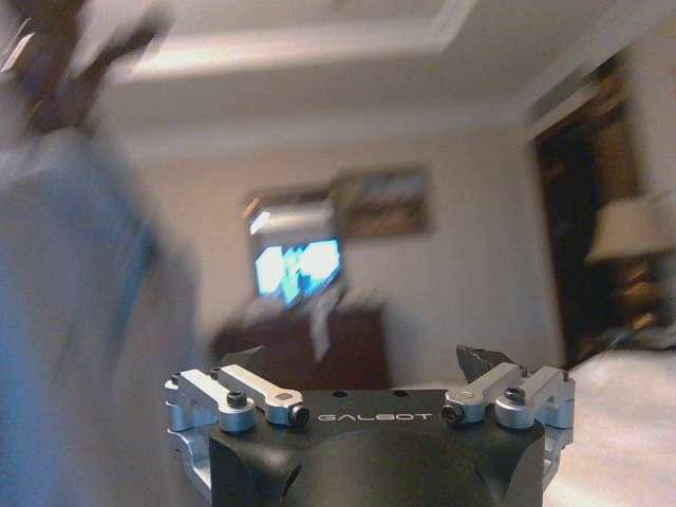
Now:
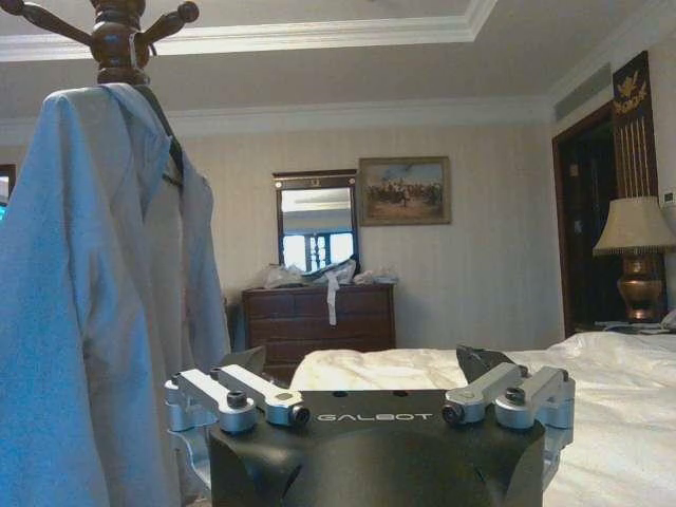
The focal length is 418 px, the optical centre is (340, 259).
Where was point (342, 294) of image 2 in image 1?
[327, 320]
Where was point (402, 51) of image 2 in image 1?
[378, 57]
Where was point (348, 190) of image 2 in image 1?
[327, 203]
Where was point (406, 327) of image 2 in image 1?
[395, 348]
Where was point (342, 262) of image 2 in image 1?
[325, 284]
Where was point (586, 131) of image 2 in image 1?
[567, 134]
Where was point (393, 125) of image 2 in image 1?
[369, 134]
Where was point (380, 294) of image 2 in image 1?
[366, 315]
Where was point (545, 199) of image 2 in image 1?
[527, 203]
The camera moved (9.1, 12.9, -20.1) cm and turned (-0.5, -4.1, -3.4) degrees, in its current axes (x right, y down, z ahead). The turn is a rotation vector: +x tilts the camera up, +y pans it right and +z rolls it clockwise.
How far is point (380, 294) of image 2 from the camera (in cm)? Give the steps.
Match in image 1: (366, 315)
Lens distortion: small
Corrected for the turn = (366, 315) rotated by (0.5, 4.1, 3.4) degrees = (393, 314)
Shift in y = 314 - 294 = 20 px
Pixels from centre = 314 - 259 = 55 px
Depth = (focal length × move down - pixels from centre × move ahead) / shift = (418 × 12.9 - 55 × (-20.1)) / 20 = (5392.2 - (-1105.5)) / 20 = 6497.7 / 20 = 324.9 cm
